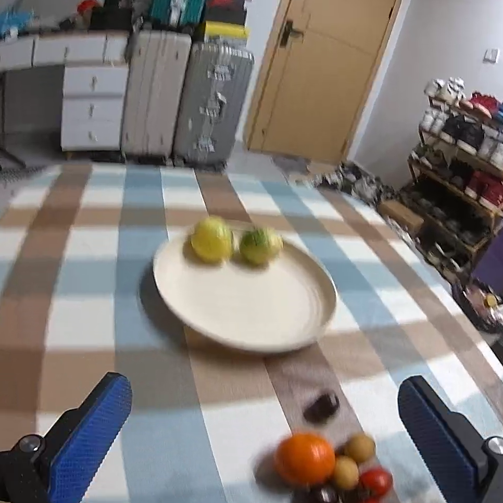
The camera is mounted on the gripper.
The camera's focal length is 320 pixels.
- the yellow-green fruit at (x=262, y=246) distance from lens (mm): 372
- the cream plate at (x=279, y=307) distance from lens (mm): 352
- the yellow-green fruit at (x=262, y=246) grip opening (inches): 2
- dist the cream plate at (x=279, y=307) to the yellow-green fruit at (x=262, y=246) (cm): 7
